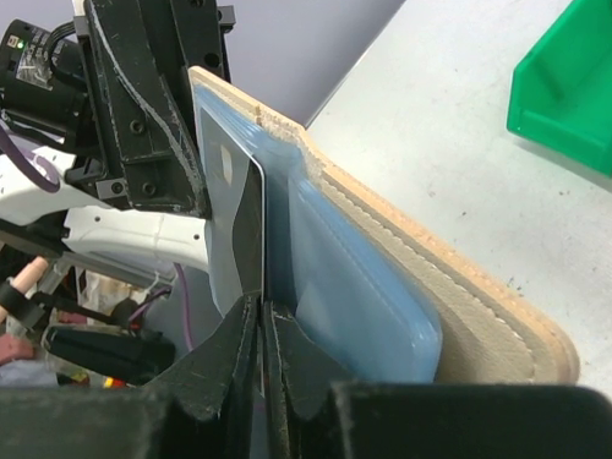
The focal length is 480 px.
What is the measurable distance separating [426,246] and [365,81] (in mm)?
701

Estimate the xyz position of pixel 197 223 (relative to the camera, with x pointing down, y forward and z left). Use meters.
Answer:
(-0.007, 0.567, 0.129)

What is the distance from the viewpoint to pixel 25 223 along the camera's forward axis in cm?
51.5

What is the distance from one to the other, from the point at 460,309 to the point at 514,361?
12 mm

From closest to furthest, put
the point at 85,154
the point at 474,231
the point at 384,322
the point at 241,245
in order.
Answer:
1. the point at 384,322
2. the point at 241,245
3. the point at 85,154
4. the point at 474,231

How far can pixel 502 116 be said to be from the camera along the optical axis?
563 mm

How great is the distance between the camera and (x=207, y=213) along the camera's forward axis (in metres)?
0.186

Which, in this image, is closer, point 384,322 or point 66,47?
point 384,322

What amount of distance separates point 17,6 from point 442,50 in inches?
21.44

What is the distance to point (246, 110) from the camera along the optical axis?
0.142 meters

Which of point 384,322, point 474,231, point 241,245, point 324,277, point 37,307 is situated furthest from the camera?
point 37,307

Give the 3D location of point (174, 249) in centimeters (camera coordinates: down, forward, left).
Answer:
(2.3, 55.4, 15.4)

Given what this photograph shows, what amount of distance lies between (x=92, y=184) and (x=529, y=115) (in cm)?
41.2

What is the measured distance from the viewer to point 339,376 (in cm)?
8.5

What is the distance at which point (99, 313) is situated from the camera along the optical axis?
93.8cm

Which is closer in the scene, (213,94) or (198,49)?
(213,94)

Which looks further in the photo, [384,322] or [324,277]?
[324,277]

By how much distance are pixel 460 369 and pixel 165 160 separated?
168 millimetres

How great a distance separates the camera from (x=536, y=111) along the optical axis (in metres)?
0.509

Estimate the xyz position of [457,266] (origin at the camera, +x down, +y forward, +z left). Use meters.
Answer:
(0.006, 0.086, -0.026)

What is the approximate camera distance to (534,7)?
0.591m

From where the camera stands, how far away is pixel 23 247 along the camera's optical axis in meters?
0.546
